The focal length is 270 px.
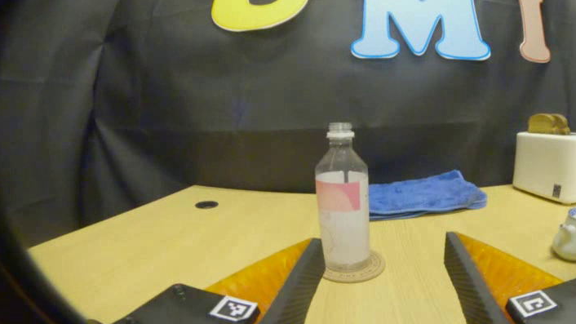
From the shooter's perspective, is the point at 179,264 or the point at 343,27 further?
the point at 343,27

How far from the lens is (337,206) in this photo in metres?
0.289

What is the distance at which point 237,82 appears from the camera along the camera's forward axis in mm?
681

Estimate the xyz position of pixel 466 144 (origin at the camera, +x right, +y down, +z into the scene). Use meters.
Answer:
(0.457, -0.040, 0.558)

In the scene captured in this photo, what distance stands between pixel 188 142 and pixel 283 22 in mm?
475

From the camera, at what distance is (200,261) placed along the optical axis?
36.7 cm

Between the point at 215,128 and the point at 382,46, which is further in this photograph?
the point at 215,128

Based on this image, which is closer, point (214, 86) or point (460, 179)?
point (460, 179)

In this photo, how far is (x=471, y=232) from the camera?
1.138 feet

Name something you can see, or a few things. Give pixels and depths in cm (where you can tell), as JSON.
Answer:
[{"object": "wooden table", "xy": [196, 245], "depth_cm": 42.4}, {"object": "clear water bottle", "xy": [343, 204]}, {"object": "folded blue towel", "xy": [424, 193], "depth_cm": 51.0}, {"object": "round coaster", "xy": [359, 275], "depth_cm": 29.7}]

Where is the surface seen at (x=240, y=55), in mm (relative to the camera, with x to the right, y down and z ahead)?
(-151, -320, 667)

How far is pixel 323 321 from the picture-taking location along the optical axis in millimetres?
227

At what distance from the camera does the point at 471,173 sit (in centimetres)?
57.0

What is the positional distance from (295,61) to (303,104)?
0.424ft

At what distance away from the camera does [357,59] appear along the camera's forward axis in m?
0.588

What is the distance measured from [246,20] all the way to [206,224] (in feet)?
1.972

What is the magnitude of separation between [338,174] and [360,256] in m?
0.128

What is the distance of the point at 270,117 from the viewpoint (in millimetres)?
673
